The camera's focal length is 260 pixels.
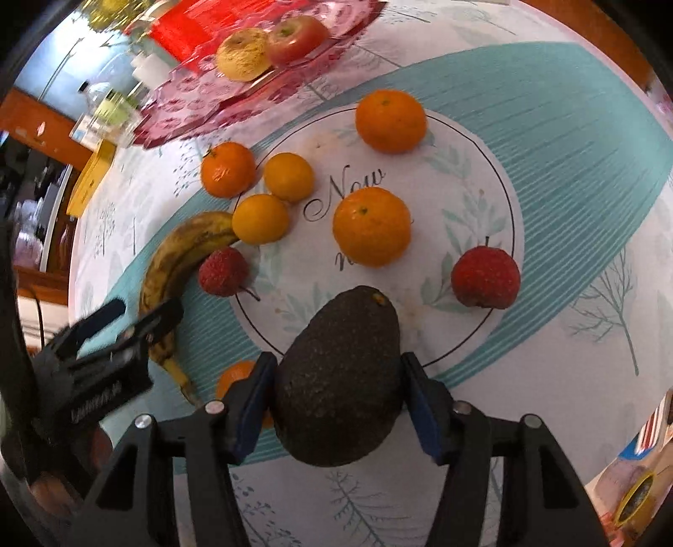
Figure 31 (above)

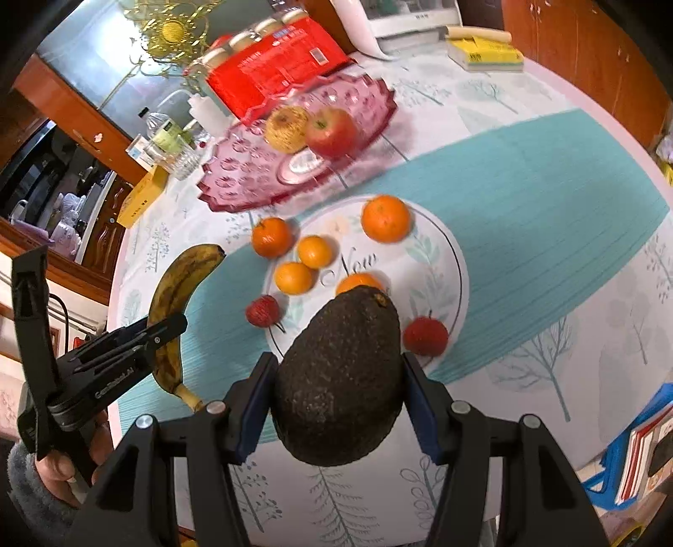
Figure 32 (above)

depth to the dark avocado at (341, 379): 9 cm
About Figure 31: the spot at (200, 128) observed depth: 13 cm
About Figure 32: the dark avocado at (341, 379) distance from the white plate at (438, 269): 16 cm
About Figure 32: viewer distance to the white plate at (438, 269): 22 cm
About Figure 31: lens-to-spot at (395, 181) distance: 15 cm
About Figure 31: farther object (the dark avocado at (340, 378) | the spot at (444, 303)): The spot at (444, 303)
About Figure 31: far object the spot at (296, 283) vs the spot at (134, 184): The spot at (134, 184)
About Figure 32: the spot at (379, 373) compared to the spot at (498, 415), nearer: The spot at (379, 373)
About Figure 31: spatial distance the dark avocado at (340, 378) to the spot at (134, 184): 39 cm
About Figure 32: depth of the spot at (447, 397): 8 cm
